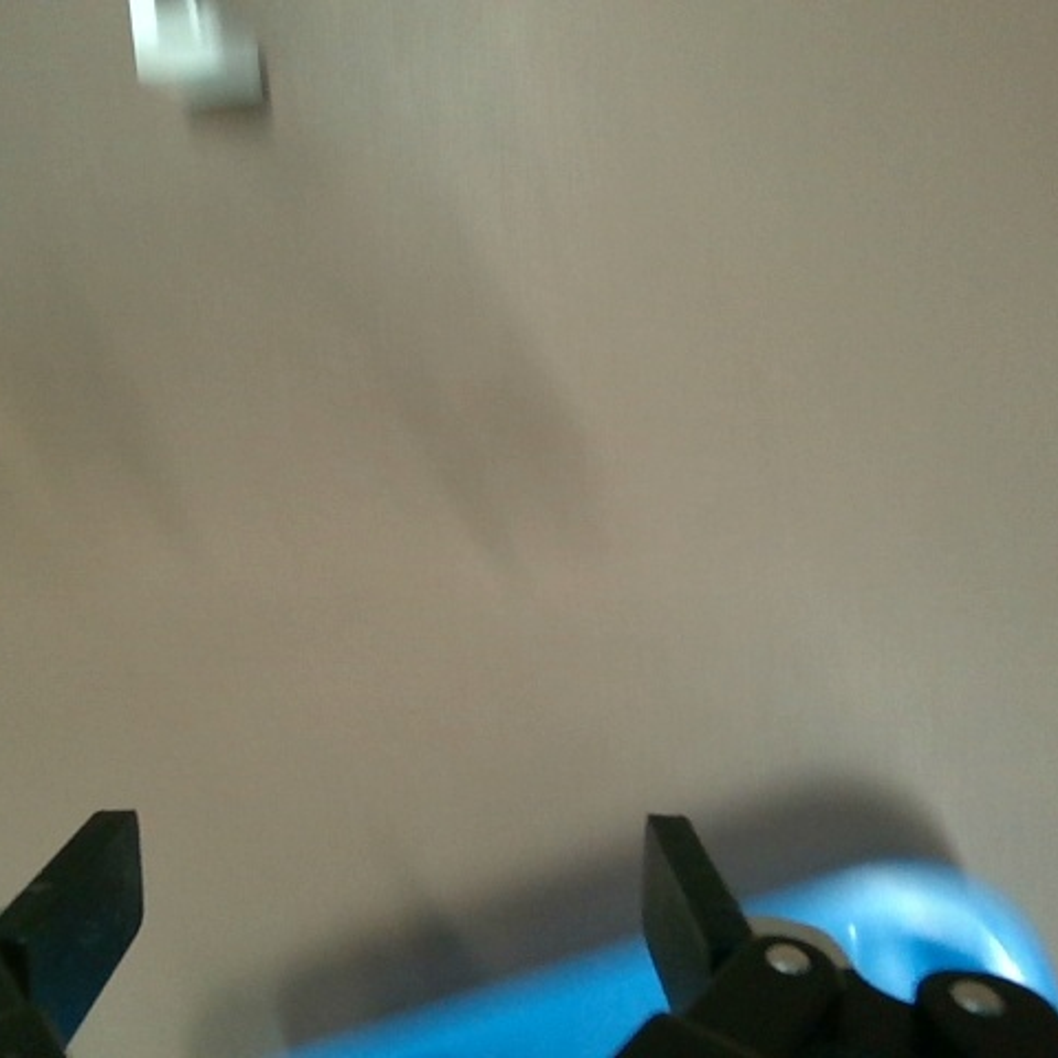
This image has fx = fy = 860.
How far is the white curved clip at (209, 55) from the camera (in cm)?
23.1
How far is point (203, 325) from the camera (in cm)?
25.6
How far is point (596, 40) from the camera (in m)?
0.228
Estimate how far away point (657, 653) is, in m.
0.250
